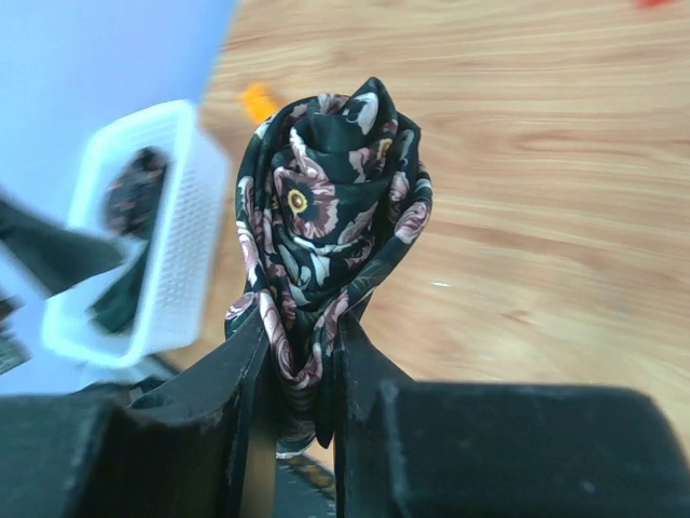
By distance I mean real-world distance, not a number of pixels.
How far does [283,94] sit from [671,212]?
19.38 inches

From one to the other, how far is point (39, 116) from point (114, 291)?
0.921 ft

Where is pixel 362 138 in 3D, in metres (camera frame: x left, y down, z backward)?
(-0.004, -0.030, -0.116)

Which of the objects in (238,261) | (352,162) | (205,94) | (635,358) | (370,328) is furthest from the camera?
(205,94)

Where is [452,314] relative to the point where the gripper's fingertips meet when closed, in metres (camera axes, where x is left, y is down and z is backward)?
(-0.111, 0.034, -0.284)

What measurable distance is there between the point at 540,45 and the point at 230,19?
2.014 ft

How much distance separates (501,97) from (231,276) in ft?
1.30

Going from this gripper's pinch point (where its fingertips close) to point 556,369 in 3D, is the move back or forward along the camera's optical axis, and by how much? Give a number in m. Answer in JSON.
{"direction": "forward", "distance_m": 0.223}

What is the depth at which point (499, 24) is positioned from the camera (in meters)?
0.48

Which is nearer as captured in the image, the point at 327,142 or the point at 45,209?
the point at 327,142

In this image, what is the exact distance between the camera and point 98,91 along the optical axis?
0.71 m

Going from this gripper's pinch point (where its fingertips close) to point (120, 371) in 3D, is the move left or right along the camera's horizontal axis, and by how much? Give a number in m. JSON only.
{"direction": "left", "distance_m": 0.310}

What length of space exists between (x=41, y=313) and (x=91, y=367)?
0.12 meters

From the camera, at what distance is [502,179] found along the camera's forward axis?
0.44 m

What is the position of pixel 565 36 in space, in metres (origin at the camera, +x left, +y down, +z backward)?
(-0.205, -0.207, -0.434)

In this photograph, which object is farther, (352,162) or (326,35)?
(326,35)

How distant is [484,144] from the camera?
1.494ft

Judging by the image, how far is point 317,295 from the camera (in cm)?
11.8

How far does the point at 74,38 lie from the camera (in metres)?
0.67

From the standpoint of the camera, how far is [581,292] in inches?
14.77

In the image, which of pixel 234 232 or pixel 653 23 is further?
pixel 234 232

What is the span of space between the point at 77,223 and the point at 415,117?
0.53 meters

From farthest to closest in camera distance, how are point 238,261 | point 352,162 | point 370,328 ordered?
point 238,261 → point 370,328 → point 352,162

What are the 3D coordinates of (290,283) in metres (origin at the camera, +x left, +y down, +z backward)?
(0.014, 0.006, -0.120)

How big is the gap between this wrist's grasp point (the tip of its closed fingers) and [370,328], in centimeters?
33.6

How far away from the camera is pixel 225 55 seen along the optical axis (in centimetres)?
76.9

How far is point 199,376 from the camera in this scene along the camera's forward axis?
8.5cm
